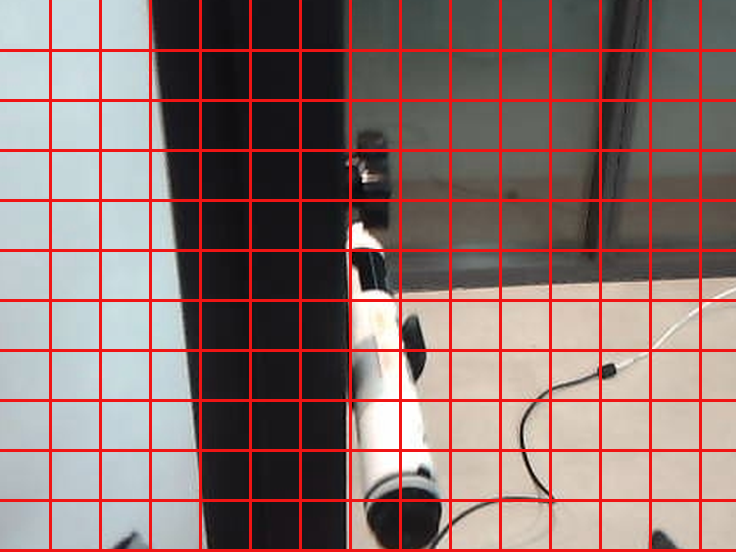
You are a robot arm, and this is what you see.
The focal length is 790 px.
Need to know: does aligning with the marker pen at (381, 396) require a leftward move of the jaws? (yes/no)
yes
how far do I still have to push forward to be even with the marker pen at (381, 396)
about 75 millimeters
